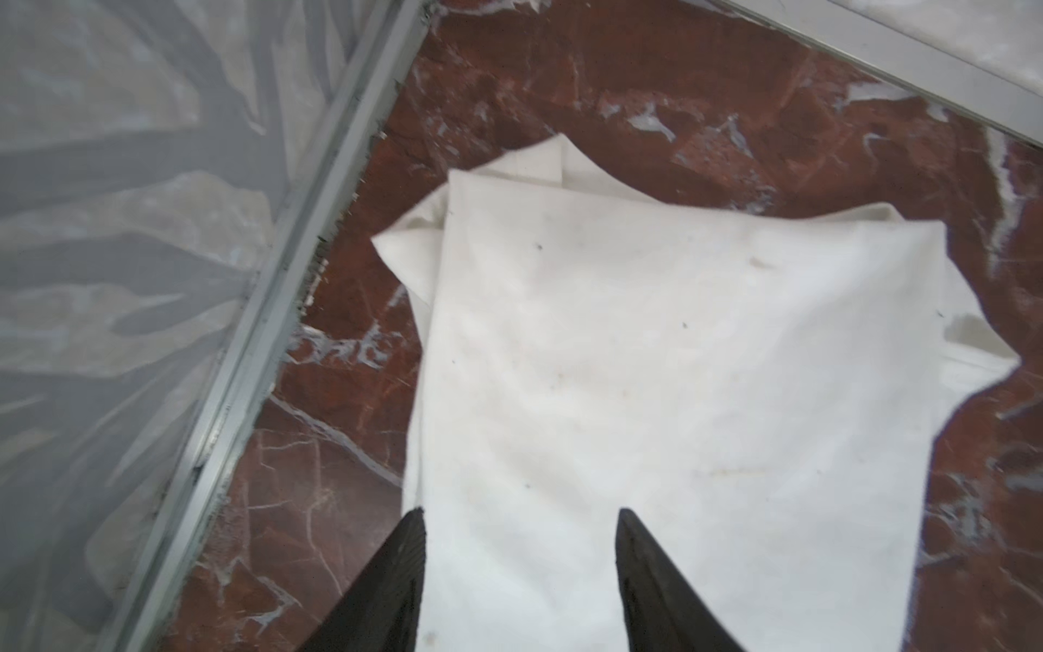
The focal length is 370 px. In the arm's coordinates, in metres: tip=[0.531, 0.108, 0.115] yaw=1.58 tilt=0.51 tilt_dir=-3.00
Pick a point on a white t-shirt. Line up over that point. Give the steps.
White t-shirt: at (649, 367)
Where the gripper would land: (528, 448)
Error right in the picture ≈ 0.057 m
Error up in the picture ≈ 0.033 m
Picture right, in the arm's axes = (cos(yaw), sin(yaw)) = (cos(1.58), sin(1.58)) = (-0.009, 1.000)
Picture up, in the arm's axes = (-sin(yaw), cos(yaw)) = (-1.000, -0.009)
Move = error right * picture right + error up * picture up = 0.057 * (-0.009, 1.000) + 0.033 * (-1.000, -0.009) = (-0.034, 0.057) m
New position = tip + move = (0.531, 0.108) + (-0.034, 0.057) = (0.497, 0.165) m
Distance to move = sqrt((-0.034)^2 + 0.057^2) = 0.066 m
Lined up before moving (within 0.02 m)? 0.066 >= 0.02, so no
